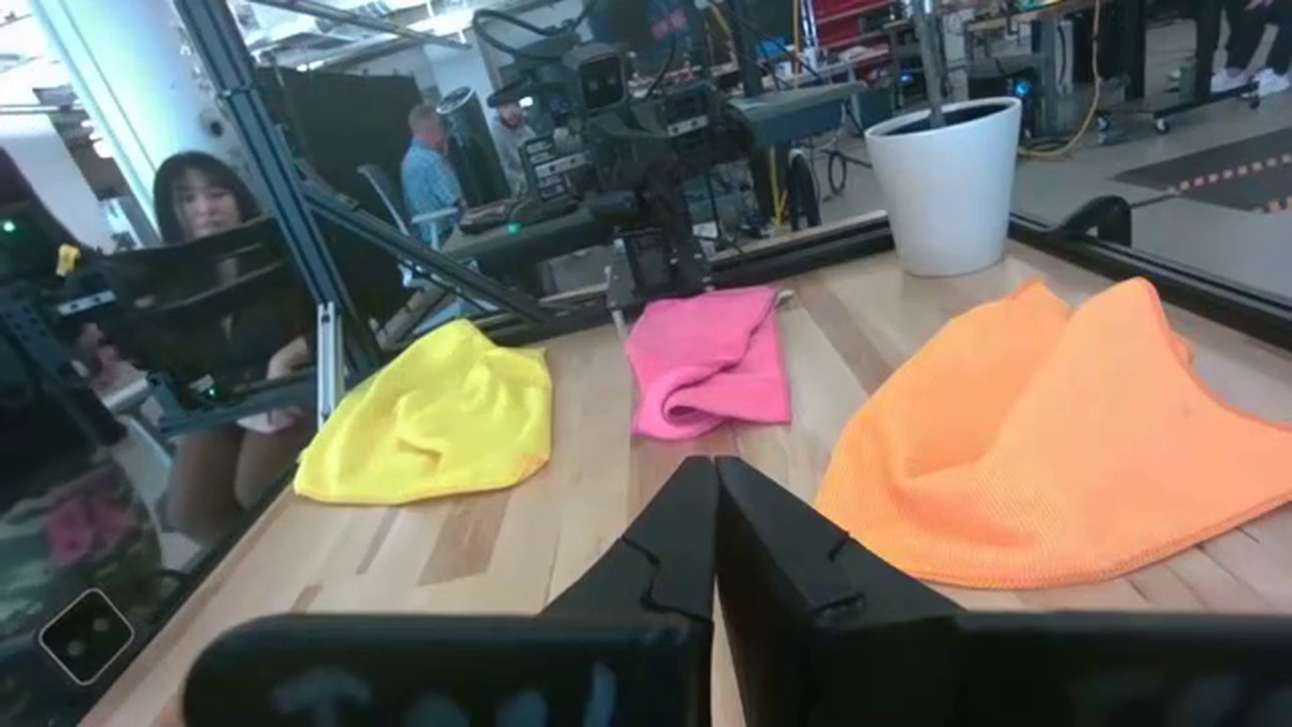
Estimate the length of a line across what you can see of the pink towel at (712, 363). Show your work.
Physical size ≈ 12.4 cm
Endpoints: (633, 373), (780, 355)
Size in pixels = √((780 - 633)² + (373 - 355)²) = 148 px
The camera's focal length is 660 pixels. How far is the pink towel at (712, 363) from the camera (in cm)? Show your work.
Depth = focal length × physical size / size in pixels = 660 × 12.4 / 148 = 55.3 cm
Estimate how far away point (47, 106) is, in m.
3.017
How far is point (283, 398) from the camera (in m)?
0.790
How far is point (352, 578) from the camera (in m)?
0.423
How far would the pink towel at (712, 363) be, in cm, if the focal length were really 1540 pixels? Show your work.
Depth = focal length × physical size / size in pixels = 1540 × 12.4 / 148 = 129.0 cm
